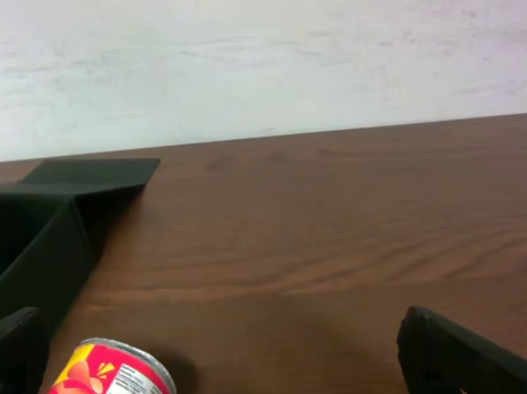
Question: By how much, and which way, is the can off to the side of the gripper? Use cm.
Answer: left 5.4

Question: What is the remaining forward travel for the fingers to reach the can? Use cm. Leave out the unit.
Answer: 6.3

